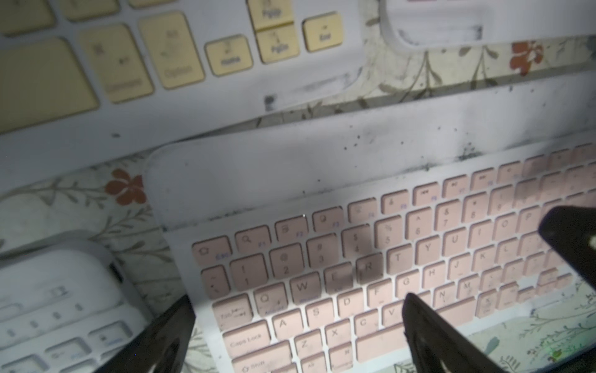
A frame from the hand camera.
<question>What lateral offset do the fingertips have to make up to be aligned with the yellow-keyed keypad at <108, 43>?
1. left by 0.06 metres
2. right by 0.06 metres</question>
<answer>1. left by 0.06 metres</answer>
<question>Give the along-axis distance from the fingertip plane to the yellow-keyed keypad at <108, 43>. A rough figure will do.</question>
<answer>0.01 metres</answer>
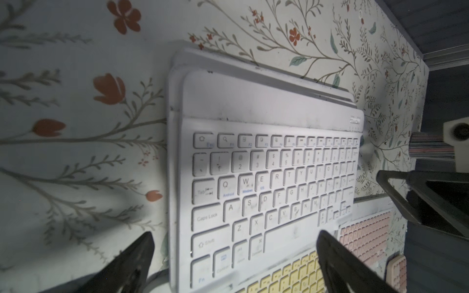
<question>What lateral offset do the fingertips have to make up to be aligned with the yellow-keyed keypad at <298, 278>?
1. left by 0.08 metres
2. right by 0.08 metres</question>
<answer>2. right by 0.08 metres</answer>
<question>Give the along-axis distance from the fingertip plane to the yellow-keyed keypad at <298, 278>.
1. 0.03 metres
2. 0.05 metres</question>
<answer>2. 0.05 metres</answer>
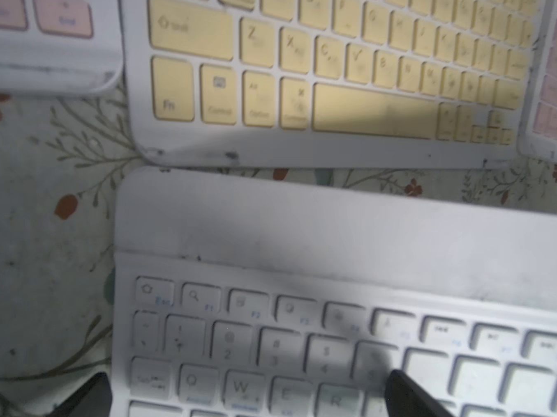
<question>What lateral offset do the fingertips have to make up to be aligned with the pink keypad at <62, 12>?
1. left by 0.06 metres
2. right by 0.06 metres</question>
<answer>1. left by 0.06 metres</answer>
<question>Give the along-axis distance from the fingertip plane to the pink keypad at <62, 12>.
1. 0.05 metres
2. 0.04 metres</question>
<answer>2. 0.04 metres</answer>
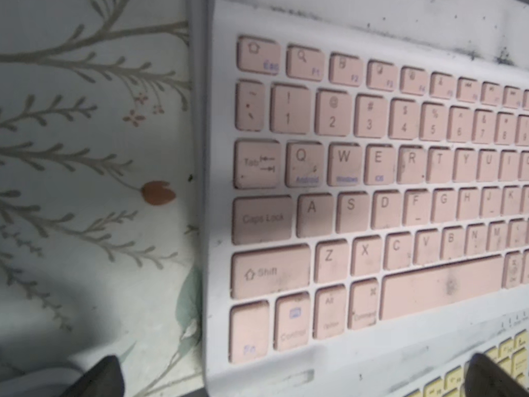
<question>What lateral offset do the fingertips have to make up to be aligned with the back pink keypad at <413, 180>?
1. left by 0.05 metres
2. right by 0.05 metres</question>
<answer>2. right by 0.05 metres</answer>
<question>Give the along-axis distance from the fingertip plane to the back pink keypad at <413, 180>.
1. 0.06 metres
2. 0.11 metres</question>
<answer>1. 0.06 metres</answer>
